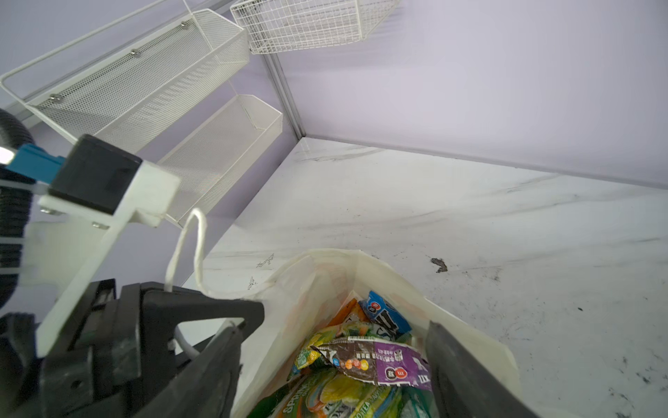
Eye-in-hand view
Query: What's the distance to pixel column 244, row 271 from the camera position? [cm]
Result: Somewhere near 55.1 cm.
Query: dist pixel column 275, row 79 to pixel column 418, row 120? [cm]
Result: Looks like 44.1 cm.
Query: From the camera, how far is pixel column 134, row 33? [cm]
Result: Close to 42.6 cm.
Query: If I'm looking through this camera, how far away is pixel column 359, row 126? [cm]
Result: Close to 70.6 cm.
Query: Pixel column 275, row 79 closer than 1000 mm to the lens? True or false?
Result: True.
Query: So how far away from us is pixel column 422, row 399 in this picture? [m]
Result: Estimated at 0.228 m.
